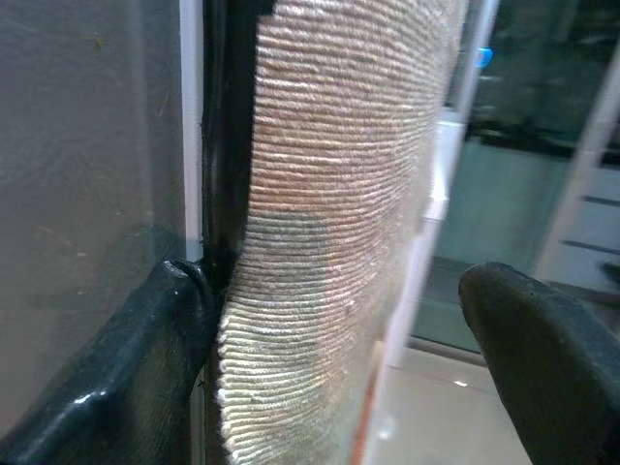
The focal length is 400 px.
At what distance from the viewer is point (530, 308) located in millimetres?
76

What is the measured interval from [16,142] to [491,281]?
0.342 feet

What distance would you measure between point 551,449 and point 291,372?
0.056m

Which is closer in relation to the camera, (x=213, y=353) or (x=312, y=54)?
(x=312, y=54)

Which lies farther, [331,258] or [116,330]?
[331,258]

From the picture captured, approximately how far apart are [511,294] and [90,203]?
0.096 metres

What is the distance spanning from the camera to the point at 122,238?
9.6cm

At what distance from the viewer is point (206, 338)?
0.087m

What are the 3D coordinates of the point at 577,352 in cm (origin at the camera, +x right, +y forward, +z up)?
(4.4, 6.4, -1.9)

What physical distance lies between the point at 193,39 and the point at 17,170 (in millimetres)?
46

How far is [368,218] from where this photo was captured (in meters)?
0.097

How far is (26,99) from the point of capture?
75 millimetres

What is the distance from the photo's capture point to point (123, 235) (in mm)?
96

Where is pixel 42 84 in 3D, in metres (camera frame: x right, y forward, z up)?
(-0.051, 0.075, 0.028)

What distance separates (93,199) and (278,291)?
0.155 feet

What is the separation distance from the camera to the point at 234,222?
0.083m

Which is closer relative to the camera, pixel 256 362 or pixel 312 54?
pixel 312 54

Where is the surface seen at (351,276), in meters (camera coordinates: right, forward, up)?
(0.010, 0.101, -0.011)

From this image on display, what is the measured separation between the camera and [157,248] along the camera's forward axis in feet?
0.305

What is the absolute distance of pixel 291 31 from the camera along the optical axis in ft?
0.223

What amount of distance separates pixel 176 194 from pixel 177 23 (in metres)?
0.033
